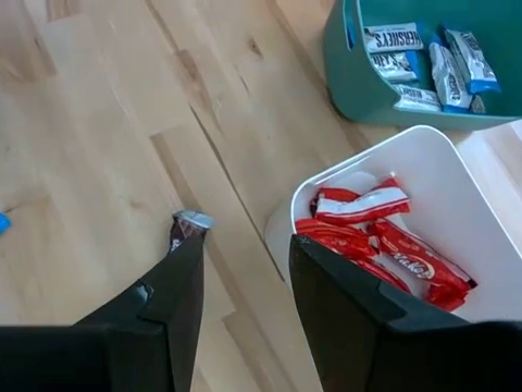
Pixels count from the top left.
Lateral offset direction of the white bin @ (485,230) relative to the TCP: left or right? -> Right
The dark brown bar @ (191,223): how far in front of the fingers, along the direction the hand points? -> 5.9 in
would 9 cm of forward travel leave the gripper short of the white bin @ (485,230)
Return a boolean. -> True
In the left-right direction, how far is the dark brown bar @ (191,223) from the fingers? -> Left: 1.3 in
